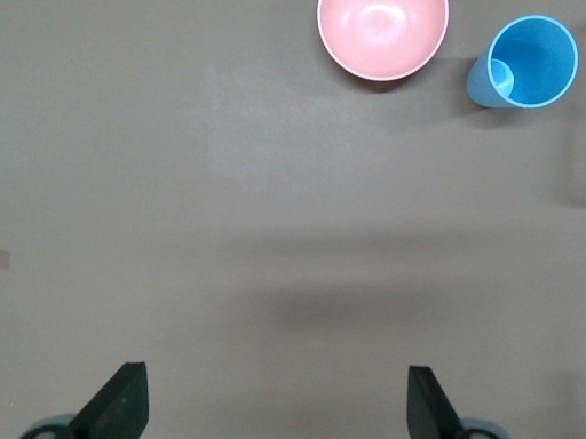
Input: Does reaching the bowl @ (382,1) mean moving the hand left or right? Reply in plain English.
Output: In the photo, the bowl @ (382,1) is found to the right of the gripper.
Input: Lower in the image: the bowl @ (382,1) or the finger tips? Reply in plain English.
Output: In the image, the finger tips appear lower than the bowl @ (382,1).
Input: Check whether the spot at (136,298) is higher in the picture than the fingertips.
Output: Yes.
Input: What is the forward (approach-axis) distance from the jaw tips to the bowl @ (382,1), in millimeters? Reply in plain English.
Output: The forward offset of the bowl @ (382,1) from the gripper's fingertips along the tool axis is 352 mm.
